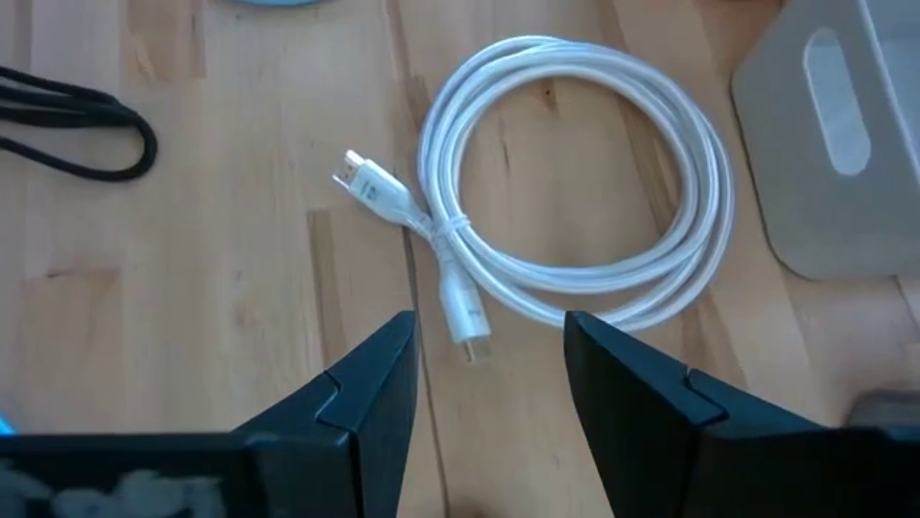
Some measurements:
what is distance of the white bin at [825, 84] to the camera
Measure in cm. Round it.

18 centimeters

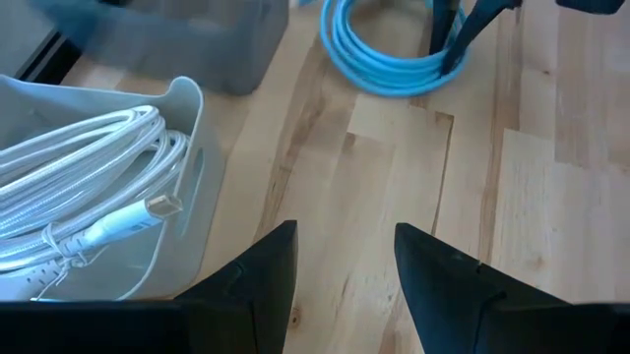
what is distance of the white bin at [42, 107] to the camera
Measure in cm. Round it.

26 centimeters

